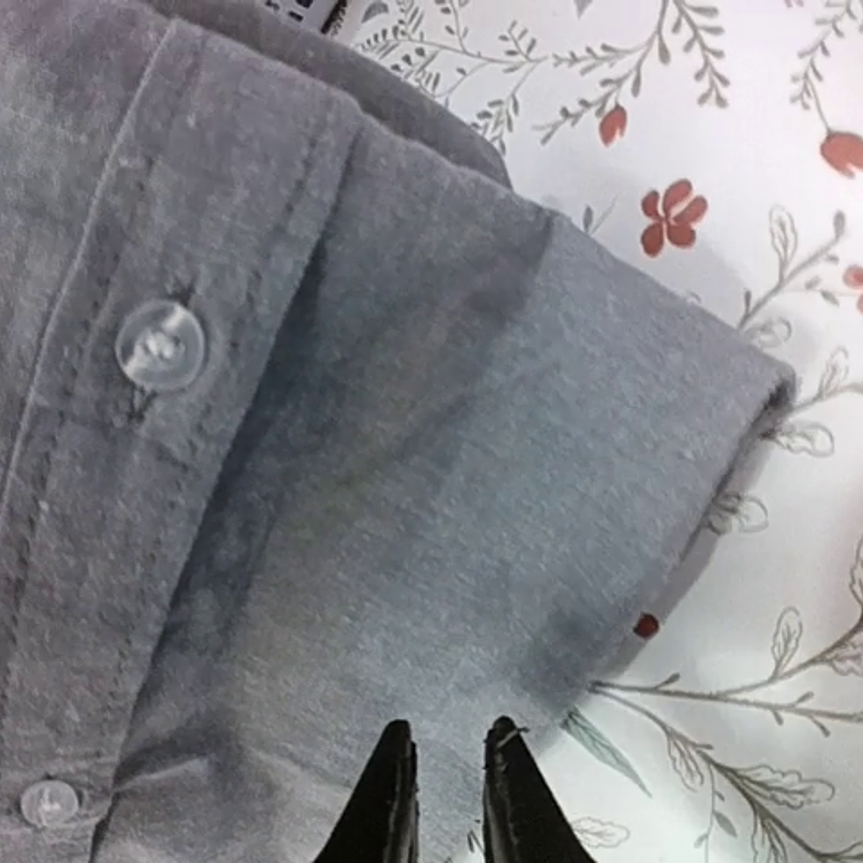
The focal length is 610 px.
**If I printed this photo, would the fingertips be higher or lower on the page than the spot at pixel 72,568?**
In the photo, the fingertips appear lower than the spot at pixel 72,568.

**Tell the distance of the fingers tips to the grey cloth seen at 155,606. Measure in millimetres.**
The gap is 54mm.

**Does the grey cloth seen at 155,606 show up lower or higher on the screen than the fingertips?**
The grey cloth seen at 155,606 is higher in the picture.

